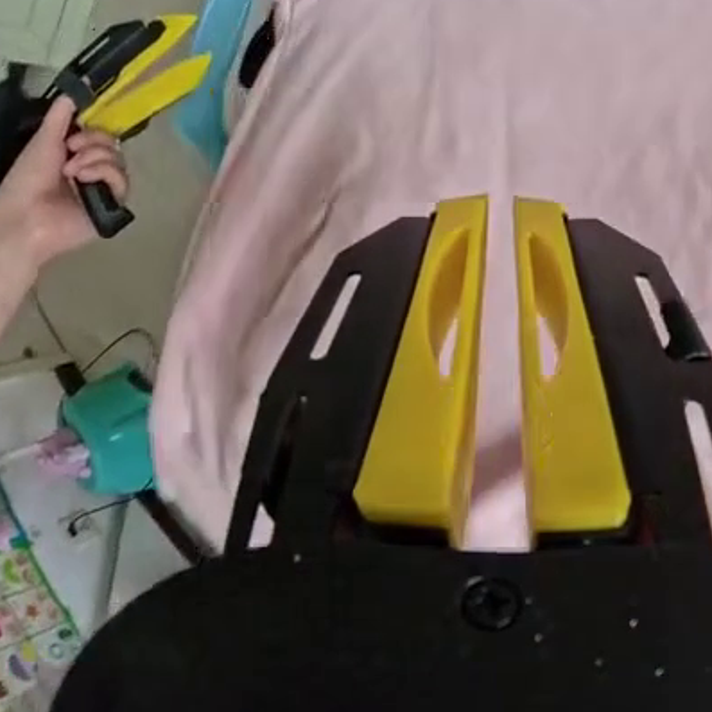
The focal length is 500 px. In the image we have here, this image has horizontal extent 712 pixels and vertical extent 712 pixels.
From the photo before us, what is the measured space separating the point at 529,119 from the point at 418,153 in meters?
0.05

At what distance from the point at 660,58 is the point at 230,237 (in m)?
0.24

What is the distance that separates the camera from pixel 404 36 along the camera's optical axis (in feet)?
0.65

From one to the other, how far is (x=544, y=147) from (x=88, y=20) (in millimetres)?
1649

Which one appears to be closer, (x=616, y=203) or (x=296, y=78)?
(x=616, y=203)

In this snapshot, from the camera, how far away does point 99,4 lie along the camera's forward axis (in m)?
1.19

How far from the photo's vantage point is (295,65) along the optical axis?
24.2 centimetres

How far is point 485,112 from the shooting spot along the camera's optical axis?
185mm

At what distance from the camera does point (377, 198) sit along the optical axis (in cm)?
22.3

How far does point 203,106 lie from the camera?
0.57 meters

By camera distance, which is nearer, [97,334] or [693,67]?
[693,67]

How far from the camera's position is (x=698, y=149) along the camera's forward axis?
0.14 m

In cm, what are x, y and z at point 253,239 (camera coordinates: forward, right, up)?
(28.2, -5.9, 6.3)

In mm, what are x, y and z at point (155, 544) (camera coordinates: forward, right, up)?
(1260, -522, -492)

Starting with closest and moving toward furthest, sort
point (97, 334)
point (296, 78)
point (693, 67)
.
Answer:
1. point (693, 67)
2. point (296, 78)
3. point (97, 334)

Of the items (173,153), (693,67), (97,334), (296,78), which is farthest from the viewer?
(97,334)

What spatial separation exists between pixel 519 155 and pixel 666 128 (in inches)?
2.37

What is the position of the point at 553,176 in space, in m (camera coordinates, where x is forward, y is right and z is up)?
(0.176, 0.076, 0.068)

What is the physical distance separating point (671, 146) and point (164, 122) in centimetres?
115.7

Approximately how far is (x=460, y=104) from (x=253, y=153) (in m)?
0.13

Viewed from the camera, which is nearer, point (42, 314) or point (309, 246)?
point (309, 246)

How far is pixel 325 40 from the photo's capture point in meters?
0.23

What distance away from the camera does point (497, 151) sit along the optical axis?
0.18 metres
